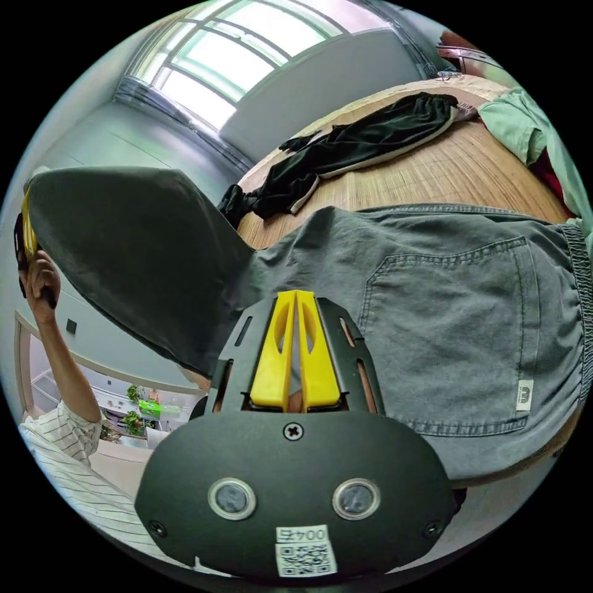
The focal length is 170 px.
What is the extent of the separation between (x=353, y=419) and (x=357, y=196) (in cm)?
41.6

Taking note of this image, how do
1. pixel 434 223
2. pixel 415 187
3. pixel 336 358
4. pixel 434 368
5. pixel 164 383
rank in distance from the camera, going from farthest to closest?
pixel 164 383 → pixel 415 187 → pixel 434 223 → pixel 434 368 → pixel 336 358

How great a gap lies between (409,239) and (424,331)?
131 mm

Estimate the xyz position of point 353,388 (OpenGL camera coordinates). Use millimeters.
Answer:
(22, -35, -62)

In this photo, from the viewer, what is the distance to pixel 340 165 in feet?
1.284

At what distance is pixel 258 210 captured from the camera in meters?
0.548

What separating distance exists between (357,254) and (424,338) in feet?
0.508

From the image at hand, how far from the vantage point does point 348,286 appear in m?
0.251

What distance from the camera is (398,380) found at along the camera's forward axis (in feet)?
0.523

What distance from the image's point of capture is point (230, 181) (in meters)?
2.009

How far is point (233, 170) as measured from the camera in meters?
1.942

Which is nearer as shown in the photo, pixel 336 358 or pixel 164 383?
pixel 336 358

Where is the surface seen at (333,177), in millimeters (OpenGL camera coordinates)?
(104, 365, -429)

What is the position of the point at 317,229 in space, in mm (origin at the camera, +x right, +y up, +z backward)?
(39, 145, -330)

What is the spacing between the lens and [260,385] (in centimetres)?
6.4

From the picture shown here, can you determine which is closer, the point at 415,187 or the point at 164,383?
the point at 415,187

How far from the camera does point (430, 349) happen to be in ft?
0.492

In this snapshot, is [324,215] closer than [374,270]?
No

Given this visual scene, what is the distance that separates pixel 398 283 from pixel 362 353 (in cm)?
16.6

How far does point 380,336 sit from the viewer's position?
0.640ft

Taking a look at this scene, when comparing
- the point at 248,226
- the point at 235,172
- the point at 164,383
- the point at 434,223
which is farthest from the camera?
the point at 235,172

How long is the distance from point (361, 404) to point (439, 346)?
0.155 m

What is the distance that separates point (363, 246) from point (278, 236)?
11.63 inches
